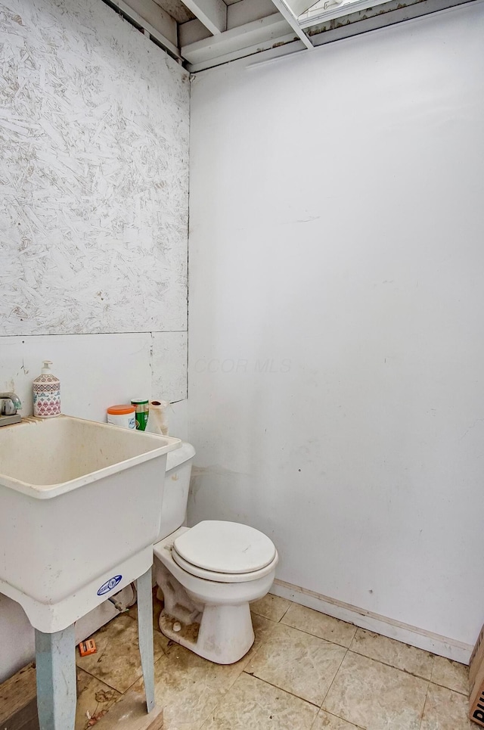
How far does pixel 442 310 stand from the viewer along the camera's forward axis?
1.44m

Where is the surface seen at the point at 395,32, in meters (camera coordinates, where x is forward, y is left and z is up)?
(1.44, -0.54, 1.18)

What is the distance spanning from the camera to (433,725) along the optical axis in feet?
4.11

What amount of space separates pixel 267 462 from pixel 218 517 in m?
0.40

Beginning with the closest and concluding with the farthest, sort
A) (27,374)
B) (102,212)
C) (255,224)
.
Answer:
(27,374) → (102,212) → (255,224)

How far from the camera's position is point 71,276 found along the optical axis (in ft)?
4.57

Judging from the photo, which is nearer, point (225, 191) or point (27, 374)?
point (27, 374)

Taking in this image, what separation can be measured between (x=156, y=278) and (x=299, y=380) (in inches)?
29.9

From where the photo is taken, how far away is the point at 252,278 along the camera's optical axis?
1.80 m

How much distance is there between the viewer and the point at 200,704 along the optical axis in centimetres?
130

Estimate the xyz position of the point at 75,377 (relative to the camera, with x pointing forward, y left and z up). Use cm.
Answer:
(141, 58, -4)

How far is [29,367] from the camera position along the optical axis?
126 centimetres

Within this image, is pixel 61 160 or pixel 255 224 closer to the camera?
pixel 61 160

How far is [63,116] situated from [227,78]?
833 millimetres

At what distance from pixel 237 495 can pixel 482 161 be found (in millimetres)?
1632

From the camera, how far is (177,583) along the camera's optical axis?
1.63 meters

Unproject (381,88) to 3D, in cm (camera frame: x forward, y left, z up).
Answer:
(149, -51, 101)

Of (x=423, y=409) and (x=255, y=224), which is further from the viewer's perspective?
(x=255, y=224)

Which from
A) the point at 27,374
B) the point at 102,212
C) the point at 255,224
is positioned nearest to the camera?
the point at 27,374

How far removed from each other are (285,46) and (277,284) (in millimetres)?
951

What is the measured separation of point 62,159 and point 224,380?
41.8 inches

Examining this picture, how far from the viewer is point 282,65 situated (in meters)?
1.66

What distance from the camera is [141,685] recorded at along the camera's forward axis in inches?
52.8
